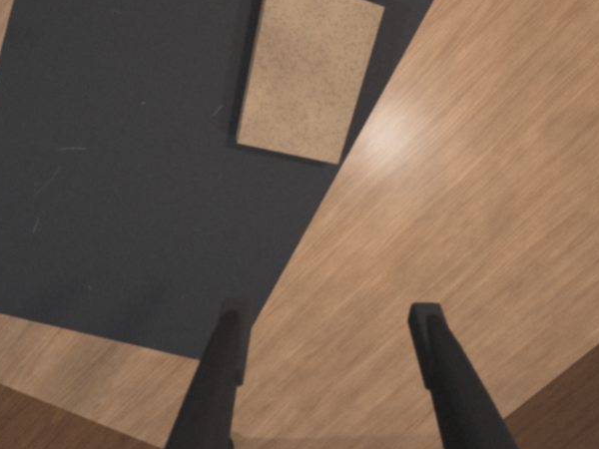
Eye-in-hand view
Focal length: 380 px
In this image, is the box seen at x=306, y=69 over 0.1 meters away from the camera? Yes
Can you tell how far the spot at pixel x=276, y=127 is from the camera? 0.347 meters
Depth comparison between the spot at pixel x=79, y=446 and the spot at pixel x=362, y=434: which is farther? The spot at pixel x=79, y=446
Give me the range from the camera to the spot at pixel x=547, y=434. 1.977 meters
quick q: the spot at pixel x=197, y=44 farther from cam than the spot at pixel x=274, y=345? No
